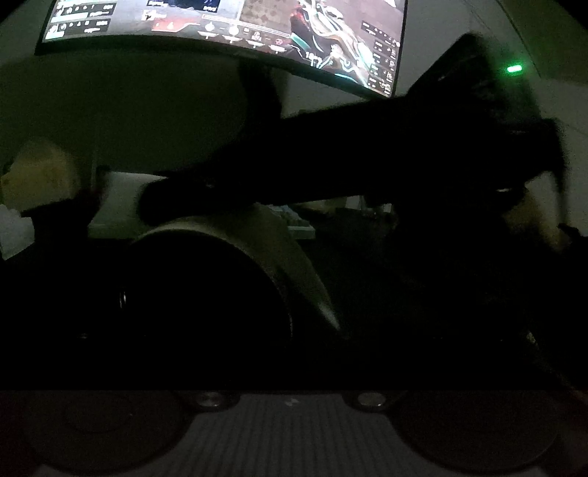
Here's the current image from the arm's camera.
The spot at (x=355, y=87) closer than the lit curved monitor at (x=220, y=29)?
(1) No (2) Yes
1
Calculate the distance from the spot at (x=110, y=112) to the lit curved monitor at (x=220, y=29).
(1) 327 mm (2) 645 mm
1
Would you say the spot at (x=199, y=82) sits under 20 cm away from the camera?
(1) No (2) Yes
1
